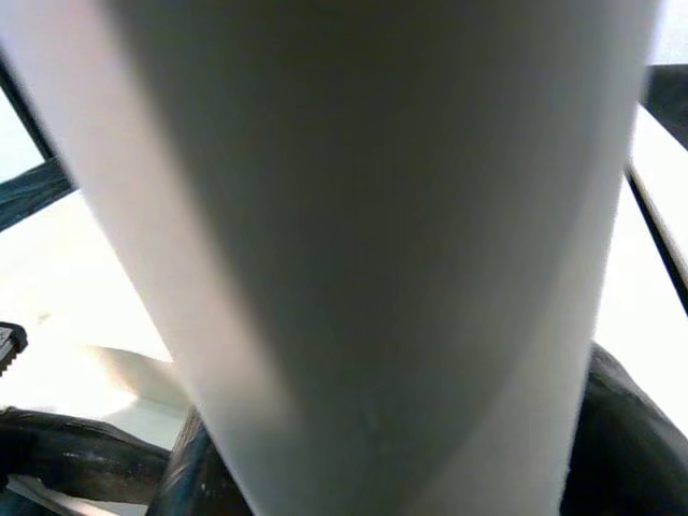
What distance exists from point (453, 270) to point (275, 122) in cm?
2.4

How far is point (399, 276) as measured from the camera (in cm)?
4.6

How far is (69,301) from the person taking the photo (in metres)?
0.250

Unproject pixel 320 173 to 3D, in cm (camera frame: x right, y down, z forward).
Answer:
(-0.2, -0.7, 4.1)

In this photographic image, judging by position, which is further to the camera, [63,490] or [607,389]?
[63,490]

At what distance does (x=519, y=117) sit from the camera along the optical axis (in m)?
0.042

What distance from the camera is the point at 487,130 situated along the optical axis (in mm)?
42

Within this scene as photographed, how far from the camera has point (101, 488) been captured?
0.422 feet

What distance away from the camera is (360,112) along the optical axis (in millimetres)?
39

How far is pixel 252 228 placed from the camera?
0.146 ft

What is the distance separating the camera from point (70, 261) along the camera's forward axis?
0.281 meters

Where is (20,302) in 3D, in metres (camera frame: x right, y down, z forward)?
(-0.178, 0.028, 0.240)

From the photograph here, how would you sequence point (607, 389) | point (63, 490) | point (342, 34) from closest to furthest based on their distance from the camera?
point (342, 34), point (607, 389), point (63, 490)

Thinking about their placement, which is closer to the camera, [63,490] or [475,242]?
[475,242]

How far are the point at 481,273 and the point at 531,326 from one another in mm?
11

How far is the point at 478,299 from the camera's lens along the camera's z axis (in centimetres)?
4.9

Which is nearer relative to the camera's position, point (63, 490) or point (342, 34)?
point (342, 34)

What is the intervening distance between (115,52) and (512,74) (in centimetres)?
3.6

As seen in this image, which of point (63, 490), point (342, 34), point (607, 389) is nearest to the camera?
point (342, 34)

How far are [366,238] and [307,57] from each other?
1.7 centimetres

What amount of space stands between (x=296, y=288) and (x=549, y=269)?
2.9cm

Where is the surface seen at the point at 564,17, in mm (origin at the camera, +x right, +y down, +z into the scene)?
(20, -21, 39)
